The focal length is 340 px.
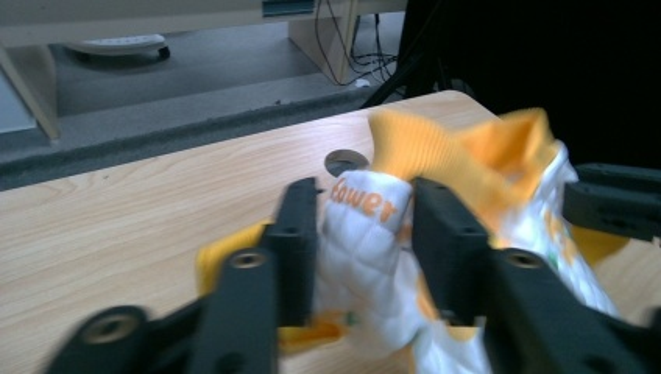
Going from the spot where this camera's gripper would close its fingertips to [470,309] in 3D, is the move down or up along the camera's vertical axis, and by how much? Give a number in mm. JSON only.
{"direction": "down", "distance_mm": 22}

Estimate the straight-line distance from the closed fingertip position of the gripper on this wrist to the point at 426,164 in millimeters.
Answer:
39

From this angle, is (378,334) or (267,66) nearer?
(378,334)

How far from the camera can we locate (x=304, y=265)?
0.078 metres

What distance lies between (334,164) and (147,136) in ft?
3.579

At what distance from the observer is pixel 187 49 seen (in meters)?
1.664

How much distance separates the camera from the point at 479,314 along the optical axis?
3.09 inches

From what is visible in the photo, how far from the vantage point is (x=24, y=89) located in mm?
1014

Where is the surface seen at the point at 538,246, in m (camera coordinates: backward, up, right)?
(-0.154, -0.027, 0.095)

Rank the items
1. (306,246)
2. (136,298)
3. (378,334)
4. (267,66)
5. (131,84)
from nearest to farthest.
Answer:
1. (306,246)
2. (378,334)
3. (136,298)
4. (131,84)
5. (267,66)

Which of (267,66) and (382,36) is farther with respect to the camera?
(382,36)

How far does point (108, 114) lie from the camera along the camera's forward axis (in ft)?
4.170

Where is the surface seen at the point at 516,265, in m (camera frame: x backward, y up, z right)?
(-0.068, -0.016, 0.038)

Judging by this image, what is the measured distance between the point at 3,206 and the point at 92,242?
0.297 ft

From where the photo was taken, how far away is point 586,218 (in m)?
0.174

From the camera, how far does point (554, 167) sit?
0.564 ft

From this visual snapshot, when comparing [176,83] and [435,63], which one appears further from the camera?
[176,83]

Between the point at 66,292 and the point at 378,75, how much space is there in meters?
1.613

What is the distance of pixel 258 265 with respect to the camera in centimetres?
6.8

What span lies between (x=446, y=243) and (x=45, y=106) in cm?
147.7

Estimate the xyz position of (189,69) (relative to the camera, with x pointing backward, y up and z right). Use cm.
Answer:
(-153.6, 53.8, -64.6)

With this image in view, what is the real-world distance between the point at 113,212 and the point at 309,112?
117.3 centimetres

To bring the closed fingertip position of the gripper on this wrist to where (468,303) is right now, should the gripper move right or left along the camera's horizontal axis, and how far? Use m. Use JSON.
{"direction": "right", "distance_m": 0.023}

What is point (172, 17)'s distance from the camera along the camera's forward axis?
3.584 feet

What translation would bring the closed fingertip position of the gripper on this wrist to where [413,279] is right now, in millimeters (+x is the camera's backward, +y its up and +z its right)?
(-9, -26, 20)

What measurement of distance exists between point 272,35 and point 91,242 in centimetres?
183.1

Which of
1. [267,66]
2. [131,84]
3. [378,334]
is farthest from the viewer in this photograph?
[267,66]
